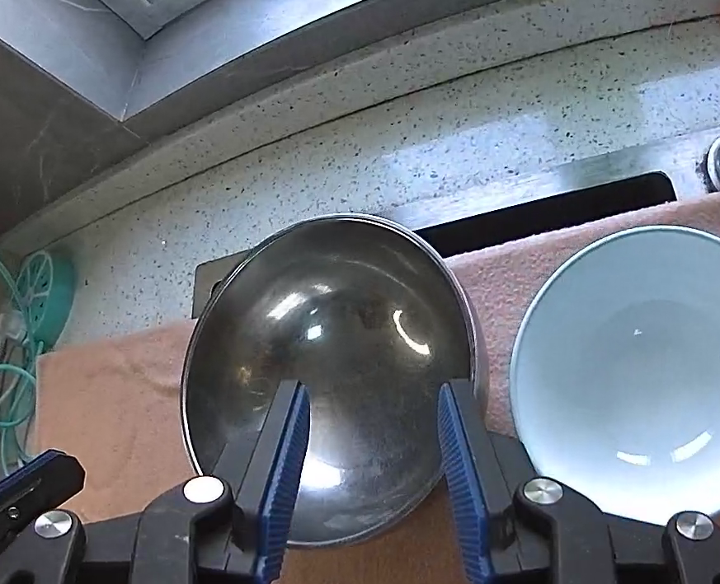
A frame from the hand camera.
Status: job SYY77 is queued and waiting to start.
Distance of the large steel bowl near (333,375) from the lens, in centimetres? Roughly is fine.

Approximately 24 centimeters.

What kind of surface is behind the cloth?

A speckled, light-coloured countertop

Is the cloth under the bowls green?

No, the cloth is pinkish-orange.

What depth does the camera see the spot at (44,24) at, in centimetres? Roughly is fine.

Its depth is about 32 centimeters.

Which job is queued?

SYY77

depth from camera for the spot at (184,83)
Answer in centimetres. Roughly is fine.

Its depth is about 36 centimeters.

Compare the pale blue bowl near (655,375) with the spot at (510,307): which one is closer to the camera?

The closer one is the pale blue bowl near (655,375).

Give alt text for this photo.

A two-jawed gripper reaches over a shiny metal bowl beside a pale bowl on a counter.

